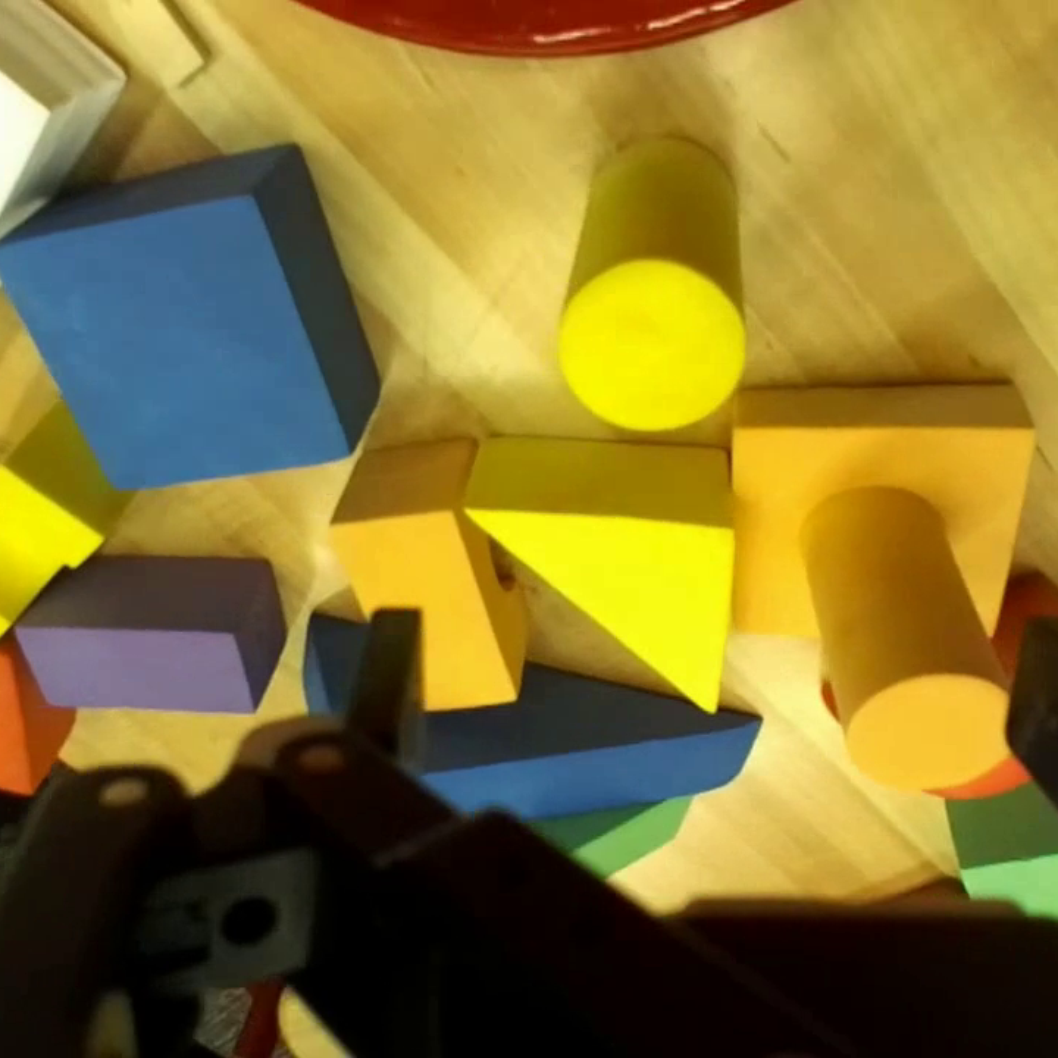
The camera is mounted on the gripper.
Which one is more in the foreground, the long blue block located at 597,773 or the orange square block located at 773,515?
The orange square block is in front.
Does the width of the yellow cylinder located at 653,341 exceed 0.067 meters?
nope
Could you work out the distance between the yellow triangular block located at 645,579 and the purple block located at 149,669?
0.167 meters
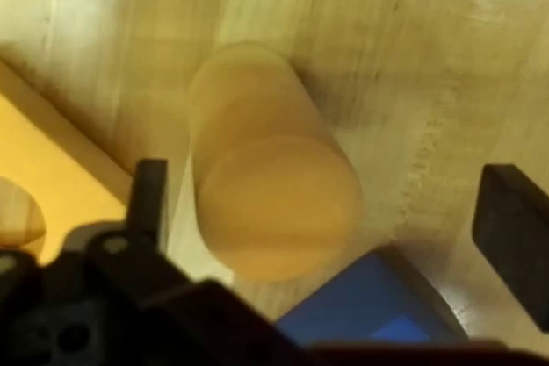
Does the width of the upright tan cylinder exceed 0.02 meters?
yep
